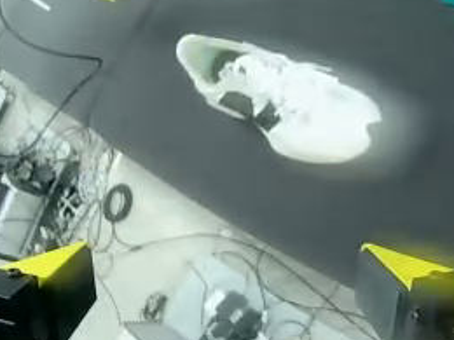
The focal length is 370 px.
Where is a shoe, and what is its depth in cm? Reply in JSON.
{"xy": [315, 121], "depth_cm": 40.2}
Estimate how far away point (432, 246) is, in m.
0.34
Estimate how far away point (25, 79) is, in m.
1.10
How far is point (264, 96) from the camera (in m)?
0.43
